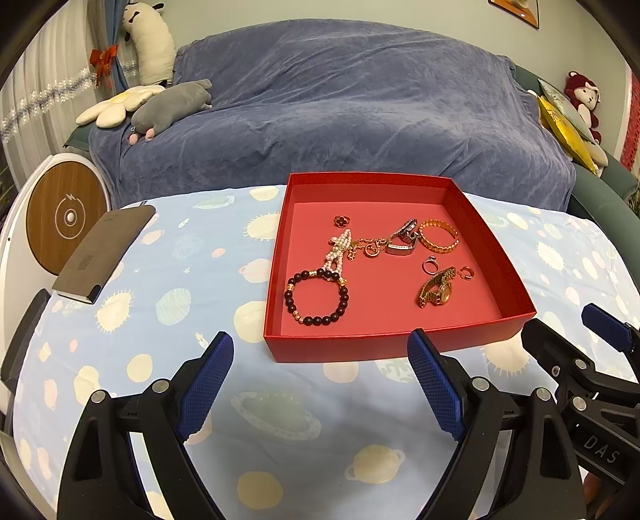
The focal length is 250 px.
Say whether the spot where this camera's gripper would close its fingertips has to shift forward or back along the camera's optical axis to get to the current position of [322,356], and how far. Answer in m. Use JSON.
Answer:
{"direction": "forward", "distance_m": 0.058}

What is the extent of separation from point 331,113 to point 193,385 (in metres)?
0.872

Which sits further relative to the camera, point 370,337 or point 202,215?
point 202,215

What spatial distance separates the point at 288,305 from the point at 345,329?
0.191ft

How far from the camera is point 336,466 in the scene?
13.9cm

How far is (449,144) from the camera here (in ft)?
2.261

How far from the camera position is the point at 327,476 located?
0.134m

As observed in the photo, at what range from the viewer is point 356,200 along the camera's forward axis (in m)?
0.352

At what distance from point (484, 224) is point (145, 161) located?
1080 mm

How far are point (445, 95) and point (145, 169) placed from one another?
4.480 ft

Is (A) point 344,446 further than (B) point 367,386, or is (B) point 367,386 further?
(B) point 367,386

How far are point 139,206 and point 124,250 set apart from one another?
11.4 cm

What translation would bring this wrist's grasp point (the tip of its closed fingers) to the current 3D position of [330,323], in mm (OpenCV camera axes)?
(8, 15, 94)

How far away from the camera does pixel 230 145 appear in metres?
0.721

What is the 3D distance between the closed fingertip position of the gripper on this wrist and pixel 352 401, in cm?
8.6

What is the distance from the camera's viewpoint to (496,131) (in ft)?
2.376

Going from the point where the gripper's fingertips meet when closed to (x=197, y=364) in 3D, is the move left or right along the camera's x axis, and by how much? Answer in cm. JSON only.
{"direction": "left", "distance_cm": 4.5}

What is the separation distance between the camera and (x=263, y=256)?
0.935ft

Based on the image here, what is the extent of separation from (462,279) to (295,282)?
0.622 ft

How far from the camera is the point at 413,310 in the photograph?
23.1 cm

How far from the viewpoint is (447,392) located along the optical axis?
0.067 meters

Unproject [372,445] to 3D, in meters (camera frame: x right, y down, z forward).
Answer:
(0.038, 0.132, 0.150)

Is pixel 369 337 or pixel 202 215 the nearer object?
pixel 369 337

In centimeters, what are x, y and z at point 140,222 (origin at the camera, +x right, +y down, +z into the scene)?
(-30.8, -8.0, 33.6)

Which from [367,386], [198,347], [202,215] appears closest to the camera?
[367,386]

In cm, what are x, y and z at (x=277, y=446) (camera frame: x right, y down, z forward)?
(-3.3, 13.4, 15.0)

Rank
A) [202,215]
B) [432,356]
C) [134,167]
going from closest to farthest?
[432,356]
[202,215]
[134,167]
